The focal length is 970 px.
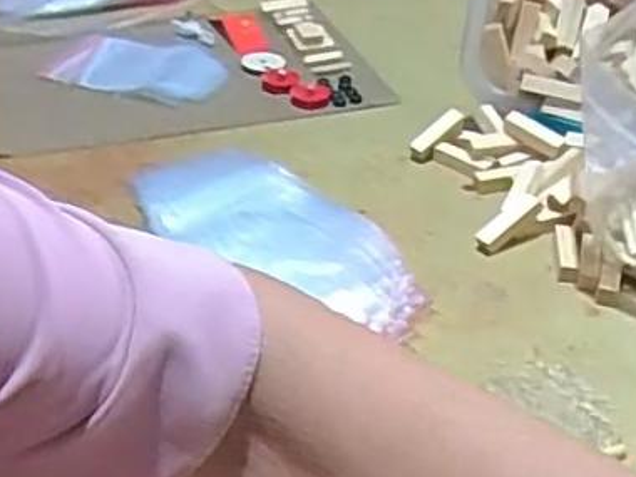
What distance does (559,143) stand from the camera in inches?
23.80

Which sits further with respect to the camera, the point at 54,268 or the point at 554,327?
the point at 554,327

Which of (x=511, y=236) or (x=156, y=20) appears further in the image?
(x=156, y=20)

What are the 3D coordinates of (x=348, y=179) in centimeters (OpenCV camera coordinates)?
(2.0, -3.8, 62.9)

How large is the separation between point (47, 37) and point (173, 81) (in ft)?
0.470

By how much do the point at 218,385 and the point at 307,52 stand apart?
20.22 inches

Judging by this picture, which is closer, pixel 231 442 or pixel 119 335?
pixel 119 335

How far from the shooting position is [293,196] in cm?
58.0

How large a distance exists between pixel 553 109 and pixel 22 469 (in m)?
0.445

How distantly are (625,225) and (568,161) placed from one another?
3.01 inches

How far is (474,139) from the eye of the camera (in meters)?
0.629

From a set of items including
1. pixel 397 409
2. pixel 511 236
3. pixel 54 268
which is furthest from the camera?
pixel 511 236

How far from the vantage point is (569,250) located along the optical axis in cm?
55.0

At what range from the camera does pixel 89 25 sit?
80.2 centimetres

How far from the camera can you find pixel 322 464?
28.5 cm

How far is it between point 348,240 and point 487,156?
0.410 feet

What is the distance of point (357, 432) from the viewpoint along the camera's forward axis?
11.17 inches

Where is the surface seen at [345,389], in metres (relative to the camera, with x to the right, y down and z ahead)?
(0.008, 0.045, 0.289)

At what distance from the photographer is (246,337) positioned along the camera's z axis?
0.930 feet

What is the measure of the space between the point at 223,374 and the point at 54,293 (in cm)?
5.6

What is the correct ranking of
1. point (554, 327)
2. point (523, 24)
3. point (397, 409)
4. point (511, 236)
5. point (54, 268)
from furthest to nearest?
1. point (523, 24)
2. point (511, 236)
3. point (554, 327)
4. point (397, 409)
5. point (54, 268)

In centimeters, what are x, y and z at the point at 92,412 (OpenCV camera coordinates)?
(-6.1, 4.7, 26.3)

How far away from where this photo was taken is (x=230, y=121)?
0.689 m
